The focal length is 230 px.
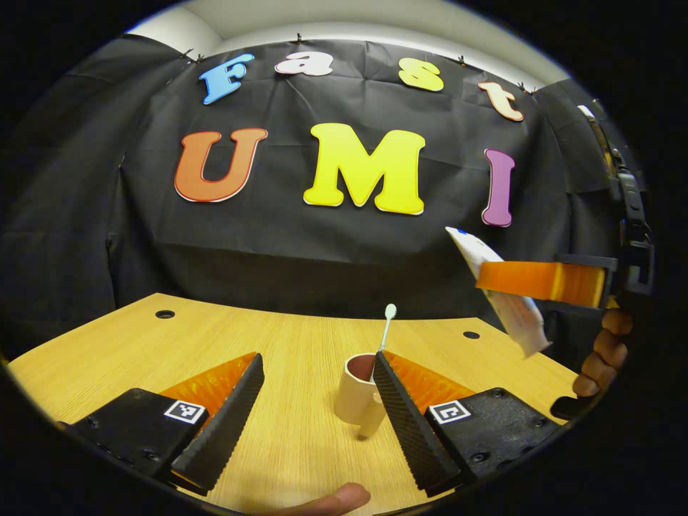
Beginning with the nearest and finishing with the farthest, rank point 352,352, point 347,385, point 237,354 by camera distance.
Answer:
point 347,385, point 237,354, point 352,352

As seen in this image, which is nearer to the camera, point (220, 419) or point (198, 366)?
point (220, 419)

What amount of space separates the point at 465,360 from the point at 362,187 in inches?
21.68

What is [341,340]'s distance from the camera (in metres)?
0.472

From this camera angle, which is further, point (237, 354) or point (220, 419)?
point (237, 354)

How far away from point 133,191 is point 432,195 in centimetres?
93.4

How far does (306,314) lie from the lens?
61.0 cm

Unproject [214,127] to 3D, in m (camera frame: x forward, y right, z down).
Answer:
(0.532, -0.397, -0.480)

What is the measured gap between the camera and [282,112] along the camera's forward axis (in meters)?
0.567

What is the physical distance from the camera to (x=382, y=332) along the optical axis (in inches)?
21.17

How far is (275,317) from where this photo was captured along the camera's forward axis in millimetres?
546

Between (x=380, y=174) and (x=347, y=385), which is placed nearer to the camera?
(x=347, y=385)

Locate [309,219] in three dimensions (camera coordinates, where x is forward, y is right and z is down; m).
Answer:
(0.583, -0.087, -0.114)

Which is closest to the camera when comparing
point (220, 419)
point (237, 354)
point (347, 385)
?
point (220, 419)

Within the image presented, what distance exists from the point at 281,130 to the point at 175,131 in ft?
1.241

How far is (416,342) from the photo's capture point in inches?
19.23

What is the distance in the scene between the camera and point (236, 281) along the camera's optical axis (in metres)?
0.572

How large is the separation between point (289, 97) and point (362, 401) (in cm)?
88.6

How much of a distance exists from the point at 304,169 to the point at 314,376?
563 millimetres

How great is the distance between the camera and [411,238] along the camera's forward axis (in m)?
0.614

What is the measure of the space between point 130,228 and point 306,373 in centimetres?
71.0

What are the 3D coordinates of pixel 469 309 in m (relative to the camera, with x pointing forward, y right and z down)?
(0.678, 0.432, 0.191)

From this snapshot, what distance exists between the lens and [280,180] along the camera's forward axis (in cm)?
57.2
